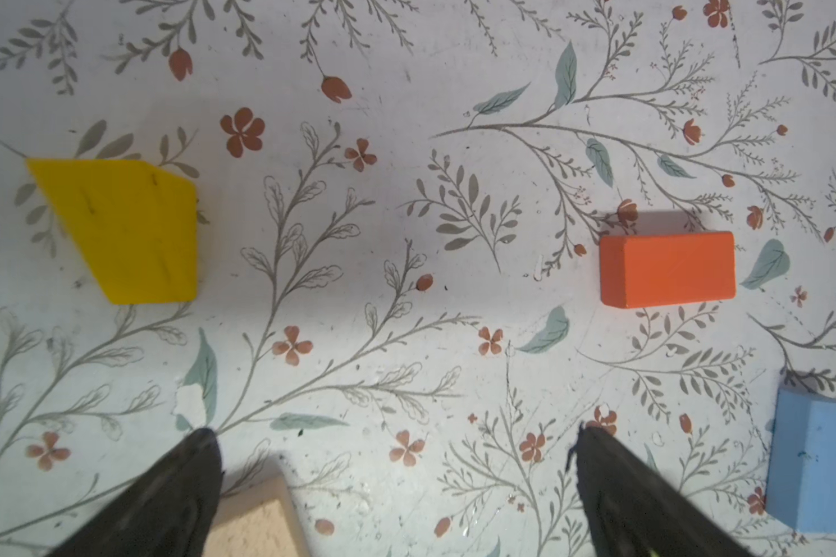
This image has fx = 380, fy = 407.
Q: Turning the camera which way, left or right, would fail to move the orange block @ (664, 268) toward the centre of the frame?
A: Left
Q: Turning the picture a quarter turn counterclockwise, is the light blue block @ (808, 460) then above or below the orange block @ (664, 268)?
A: Above
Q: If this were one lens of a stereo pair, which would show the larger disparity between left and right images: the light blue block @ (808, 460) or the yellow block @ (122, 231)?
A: The yellow block
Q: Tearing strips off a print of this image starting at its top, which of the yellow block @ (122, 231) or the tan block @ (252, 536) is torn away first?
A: The yellow block
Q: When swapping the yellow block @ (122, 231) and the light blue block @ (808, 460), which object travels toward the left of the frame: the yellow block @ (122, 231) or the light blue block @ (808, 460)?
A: The light blue block
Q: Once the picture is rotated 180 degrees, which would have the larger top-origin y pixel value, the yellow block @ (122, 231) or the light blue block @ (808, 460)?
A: The yellow block
